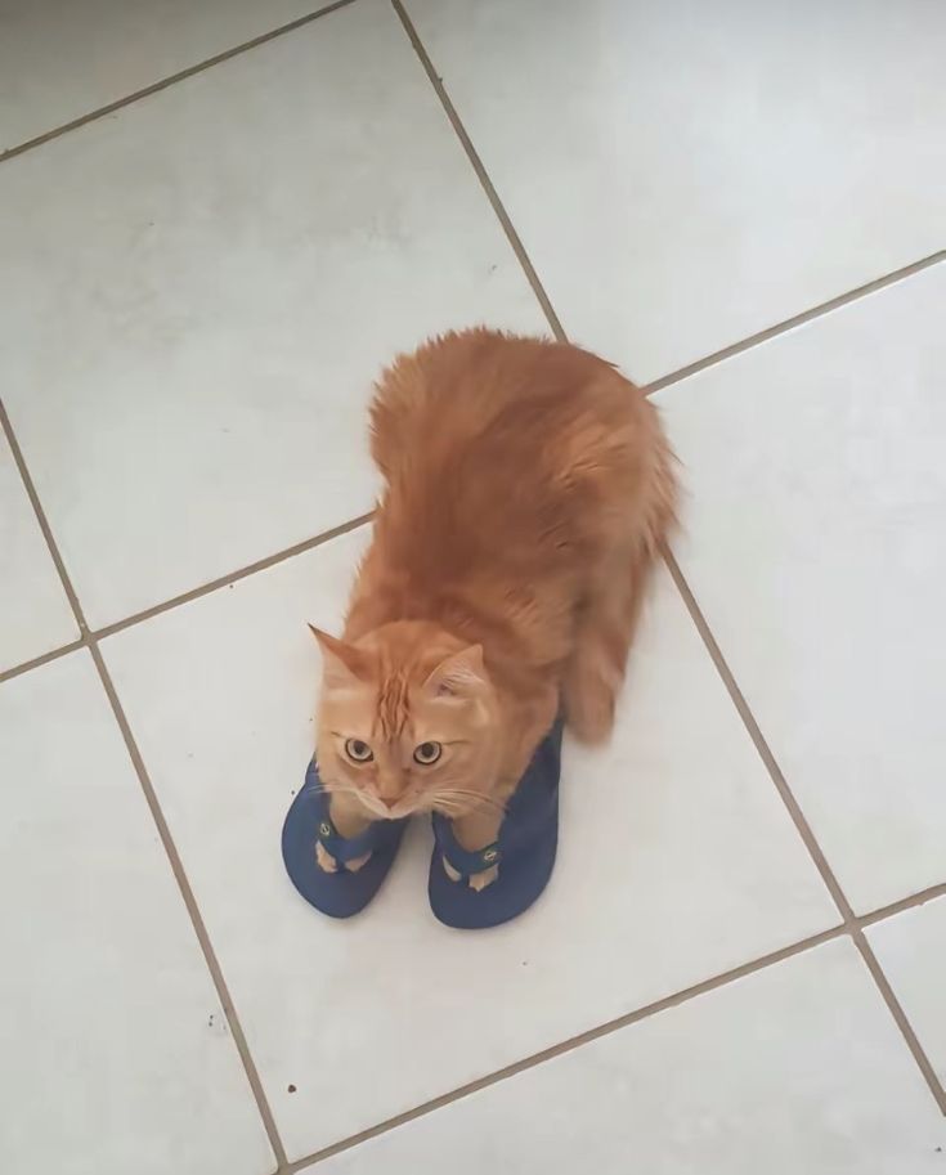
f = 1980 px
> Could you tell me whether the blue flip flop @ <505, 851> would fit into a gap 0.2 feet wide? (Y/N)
N.
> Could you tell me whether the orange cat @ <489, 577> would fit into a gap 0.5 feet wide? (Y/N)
N.
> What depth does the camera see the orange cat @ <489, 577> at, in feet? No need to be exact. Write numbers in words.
Five feet.
